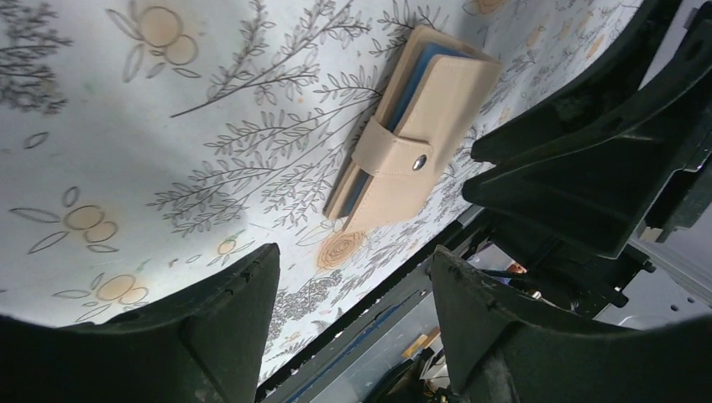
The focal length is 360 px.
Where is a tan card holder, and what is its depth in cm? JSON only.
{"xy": [404, 157], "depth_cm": 17.6}
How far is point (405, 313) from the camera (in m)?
0.452
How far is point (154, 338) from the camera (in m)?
0.058
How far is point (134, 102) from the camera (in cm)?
9.7
